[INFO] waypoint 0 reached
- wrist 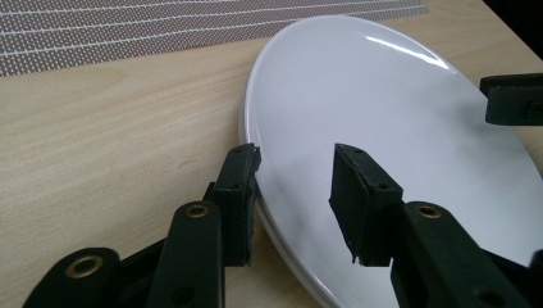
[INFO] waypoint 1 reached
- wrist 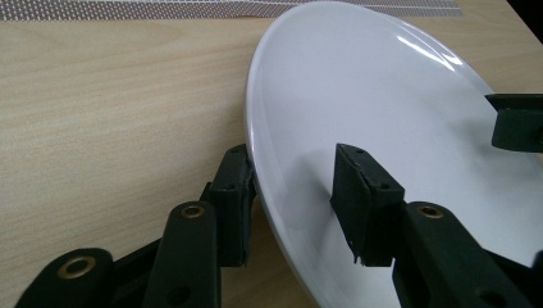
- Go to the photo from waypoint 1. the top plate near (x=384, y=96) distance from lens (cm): 18
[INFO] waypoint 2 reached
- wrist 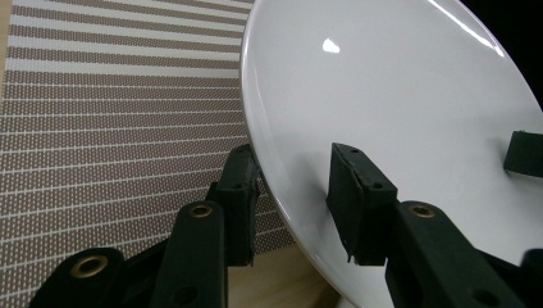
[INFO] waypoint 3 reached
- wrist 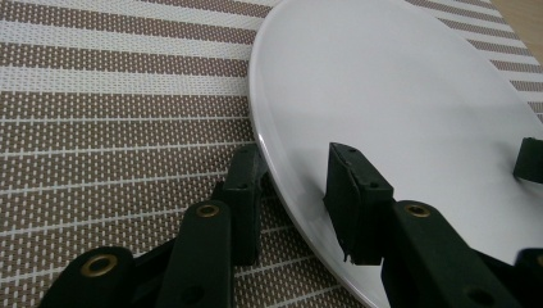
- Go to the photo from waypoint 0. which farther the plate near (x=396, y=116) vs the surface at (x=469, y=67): surface at (x=469, y=67)
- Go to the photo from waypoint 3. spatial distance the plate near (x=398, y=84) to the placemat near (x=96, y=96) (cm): 16
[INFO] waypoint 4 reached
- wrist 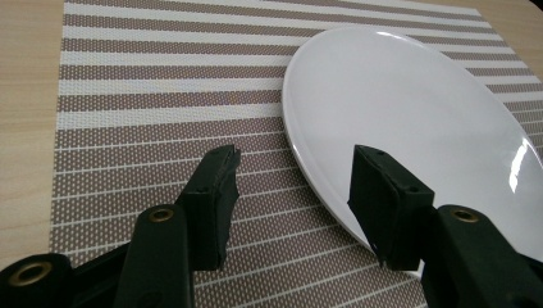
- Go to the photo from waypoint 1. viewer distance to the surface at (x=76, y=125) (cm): 11
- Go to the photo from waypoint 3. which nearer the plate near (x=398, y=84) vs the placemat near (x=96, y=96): placemat
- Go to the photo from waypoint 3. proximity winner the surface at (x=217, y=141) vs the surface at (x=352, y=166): surface at (x=352, y=166)
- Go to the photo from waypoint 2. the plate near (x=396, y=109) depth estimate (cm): 15
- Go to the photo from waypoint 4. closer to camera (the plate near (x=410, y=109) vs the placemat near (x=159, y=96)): placemat
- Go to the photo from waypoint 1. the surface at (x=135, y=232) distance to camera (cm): 10
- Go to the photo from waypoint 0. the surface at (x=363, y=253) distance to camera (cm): 8
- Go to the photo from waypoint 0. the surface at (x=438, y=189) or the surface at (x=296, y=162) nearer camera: surface at (x=296, y=162)
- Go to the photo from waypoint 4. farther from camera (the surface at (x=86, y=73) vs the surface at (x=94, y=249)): surface at (x=86, y=73)
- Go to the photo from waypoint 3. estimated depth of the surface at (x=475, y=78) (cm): 19
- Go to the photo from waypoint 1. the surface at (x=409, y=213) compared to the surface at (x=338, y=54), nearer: surface at (x=409, y=213)
